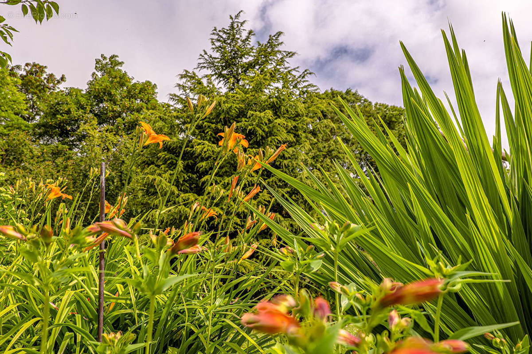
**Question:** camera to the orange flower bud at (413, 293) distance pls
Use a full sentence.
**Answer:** The orange flower bud at (413, 293) sits 30.7 centimetres from the camera.

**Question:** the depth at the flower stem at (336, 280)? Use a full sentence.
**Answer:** The camera's distance to the flower stem at (336, 280) comes out to 47.2 centimetres.

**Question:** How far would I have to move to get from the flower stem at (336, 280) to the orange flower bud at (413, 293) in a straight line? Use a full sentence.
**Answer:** The distance from the flower stem at (336, 280) to the orange flower bud at (413, 293) is 17.3 centimetres.

